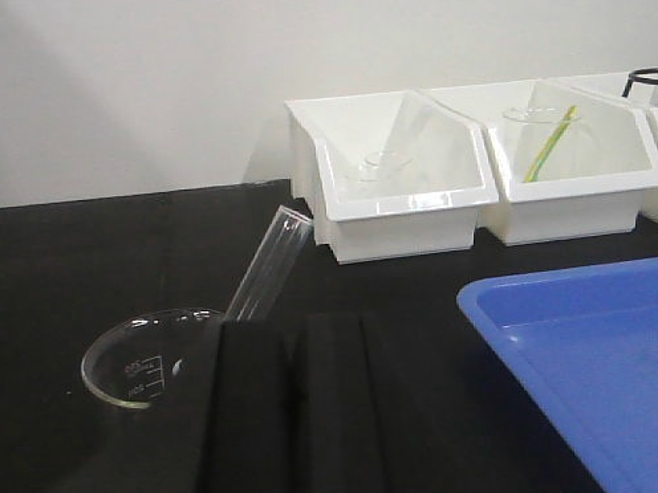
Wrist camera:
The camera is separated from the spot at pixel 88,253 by 63.3 centimeters.
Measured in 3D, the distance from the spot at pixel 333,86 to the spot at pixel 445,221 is 28.4 centimeters.
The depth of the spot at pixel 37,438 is 39.6 centimeters.
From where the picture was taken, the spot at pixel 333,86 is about 79.5 centimeters away.
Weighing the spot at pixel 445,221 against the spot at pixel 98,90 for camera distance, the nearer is the spot at pixel 445,221.
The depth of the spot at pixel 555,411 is 36.3 centimeters.
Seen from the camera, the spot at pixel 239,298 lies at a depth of 31.3 centimeters.
